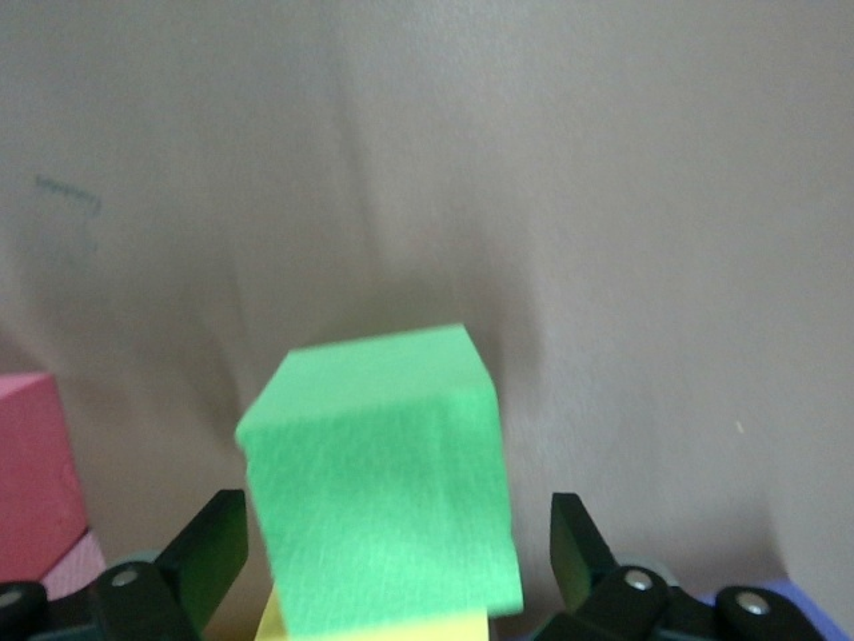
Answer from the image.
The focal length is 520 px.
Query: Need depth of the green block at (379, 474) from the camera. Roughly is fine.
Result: 12 cm or so.
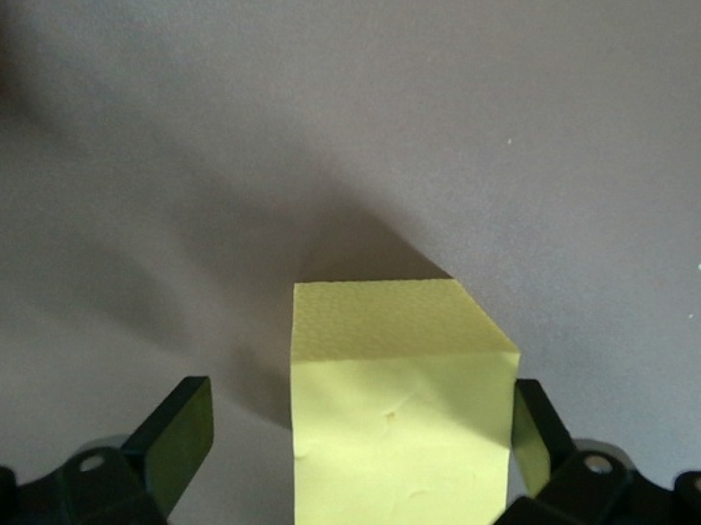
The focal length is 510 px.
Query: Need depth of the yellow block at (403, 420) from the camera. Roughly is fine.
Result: 13 cm or so.
